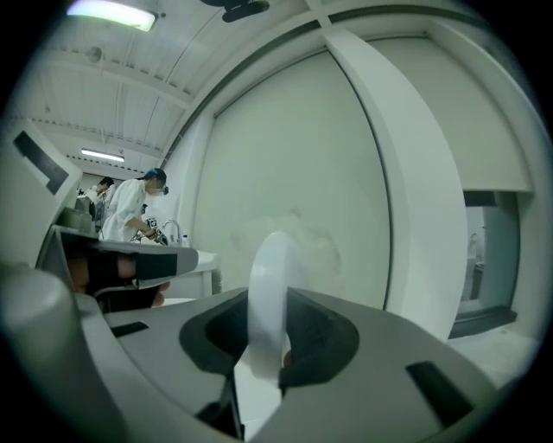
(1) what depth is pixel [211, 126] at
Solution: 1.191 meters.
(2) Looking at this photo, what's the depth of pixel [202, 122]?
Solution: 1.121 meters from the camera.
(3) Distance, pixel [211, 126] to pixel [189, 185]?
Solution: ~0.735 meters
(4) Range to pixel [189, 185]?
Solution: Looks like 1.109 meters.
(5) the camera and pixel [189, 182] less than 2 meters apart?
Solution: yes
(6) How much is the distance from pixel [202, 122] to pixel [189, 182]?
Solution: Around 0.713 meters.
